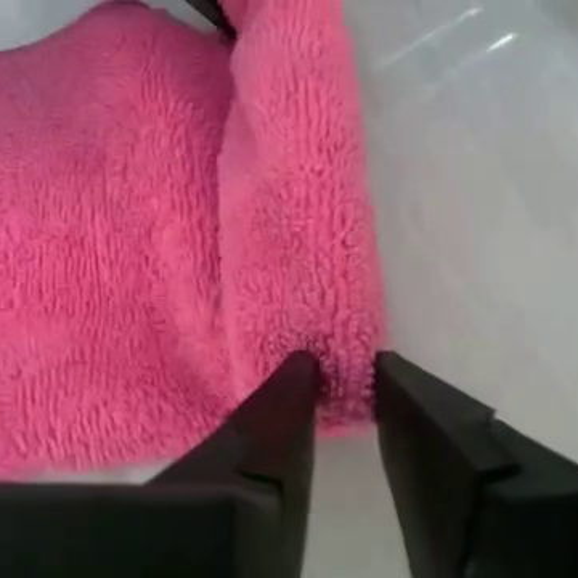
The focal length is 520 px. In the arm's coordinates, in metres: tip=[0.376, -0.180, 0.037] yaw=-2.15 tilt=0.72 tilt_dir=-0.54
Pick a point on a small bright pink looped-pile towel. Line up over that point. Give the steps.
Small bright pink looped-pile towel: at (98, 241)
Going straight down, the gripper lands at: (346, 384)
Offset right in the image ≈ -0.069 m
Offset up in the image ≈ 0.048 m
Image right, in the arm's axes = (cos(yaw), sin(yaw)) = (cos(-2.15), sin(-2.15)) = (-0.547, -0.837)
Image up, in the arm's axes = (-sin(yaw), cos(yaw)) = (0.837, -0.547)
Move = offset right * image right + offset up * image up = -0.069 * (-0.547, -0.837) + 0.048 * (0.837, -0.547) = (0.078, 0.031) m
New position = tip + move = (0.376, -0.180) + (0.078, 0.031) = (0.454, -0.149) m
Length of the move = sqrt(0.078^2 + 0.031^2) = 0.084 m
Lined up to begin with (within 0.02 m)? 0.084 >= 0.02, so no
